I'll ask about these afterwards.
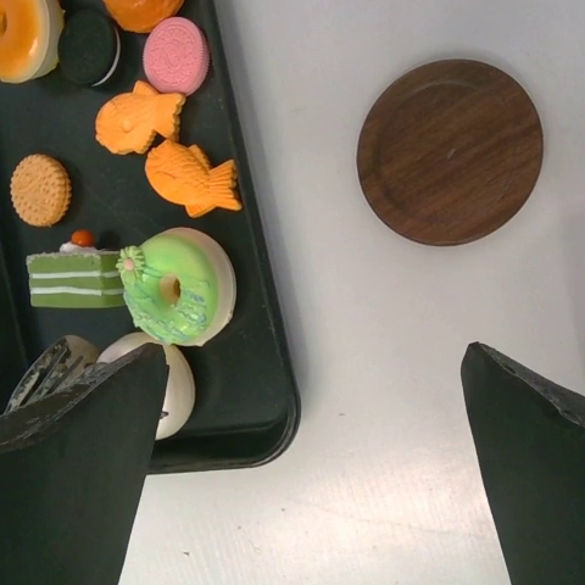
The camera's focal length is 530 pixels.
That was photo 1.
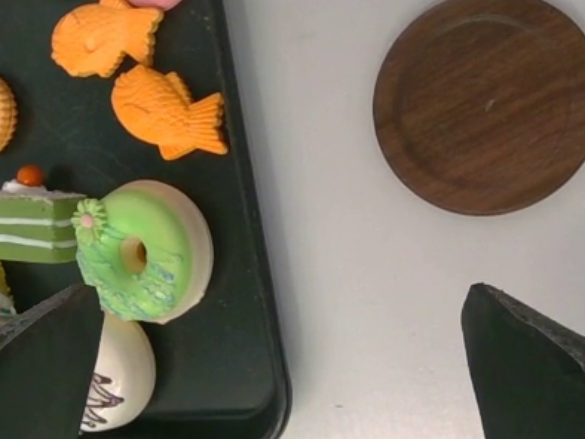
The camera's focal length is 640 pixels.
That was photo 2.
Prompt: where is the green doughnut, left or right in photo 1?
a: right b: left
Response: b

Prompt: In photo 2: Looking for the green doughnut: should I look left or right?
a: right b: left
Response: b

